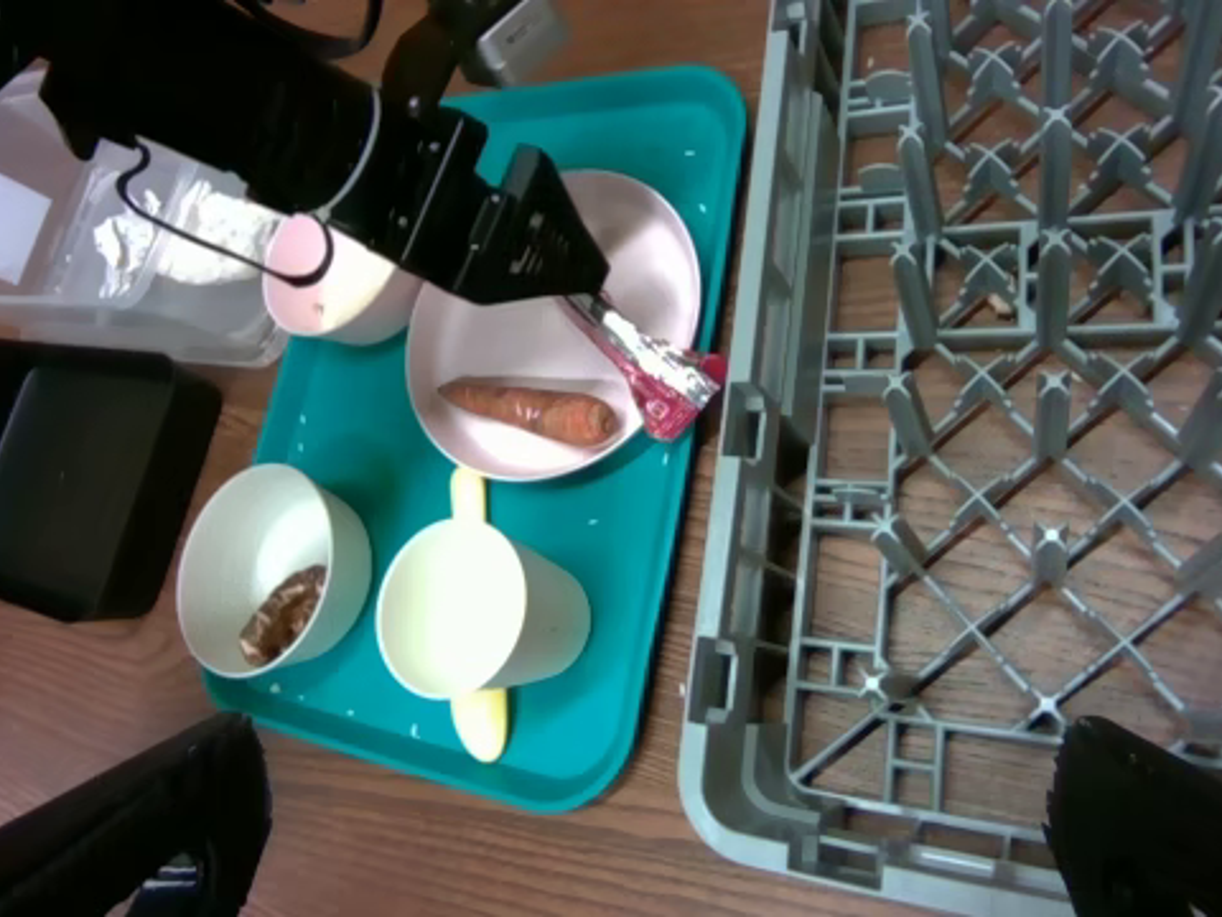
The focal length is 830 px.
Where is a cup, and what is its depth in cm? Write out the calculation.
Position in the image: (479, 607)
Endpoints: (405, 545), (535, 681)
Size in the image = sqrt((535 - 405)**2 + (681 - 545)**2) = 188 px
Actual size ~ 8.5 cm
Depth = focal length * actual size / size in the image = 830 * 8.5 / 188 = 37.5 cm
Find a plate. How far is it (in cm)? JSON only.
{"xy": [515, 345], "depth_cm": 48.4}
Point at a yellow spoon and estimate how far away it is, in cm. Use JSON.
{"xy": [479, 717], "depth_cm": 41.9}
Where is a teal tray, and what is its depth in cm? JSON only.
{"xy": [650, 126], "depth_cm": 49.2}
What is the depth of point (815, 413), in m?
0.380
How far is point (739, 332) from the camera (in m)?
0.316
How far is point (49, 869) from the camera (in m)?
0.062
